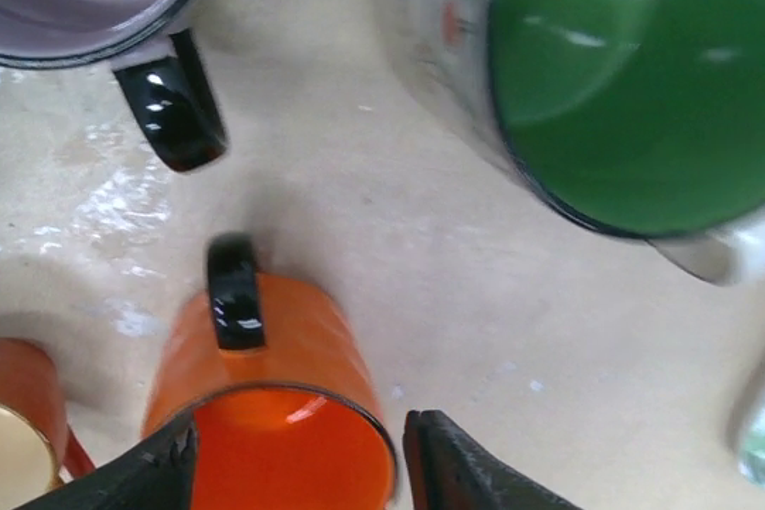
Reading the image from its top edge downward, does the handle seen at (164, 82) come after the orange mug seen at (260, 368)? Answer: no
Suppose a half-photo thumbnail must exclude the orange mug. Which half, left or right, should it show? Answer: right
